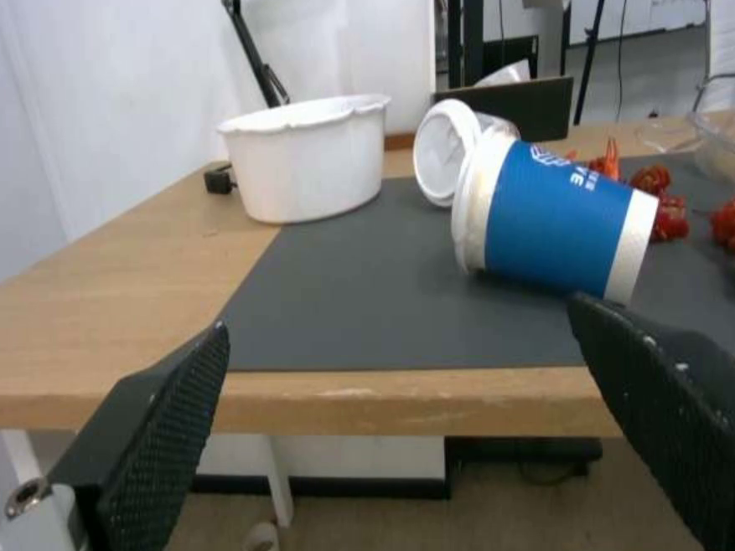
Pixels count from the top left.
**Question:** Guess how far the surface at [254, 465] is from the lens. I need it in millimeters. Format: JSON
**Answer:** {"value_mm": 1205}

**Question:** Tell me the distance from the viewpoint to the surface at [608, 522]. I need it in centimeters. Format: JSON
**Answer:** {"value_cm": 103.1}

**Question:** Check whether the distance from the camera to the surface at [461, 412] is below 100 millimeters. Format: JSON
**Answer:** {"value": false}

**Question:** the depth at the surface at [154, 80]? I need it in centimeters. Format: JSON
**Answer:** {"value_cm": 87.7}

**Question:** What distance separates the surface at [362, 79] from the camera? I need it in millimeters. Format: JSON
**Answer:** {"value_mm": 782}

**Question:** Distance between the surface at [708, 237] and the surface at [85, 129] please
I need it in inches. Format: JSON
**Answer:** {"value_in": 44.4}

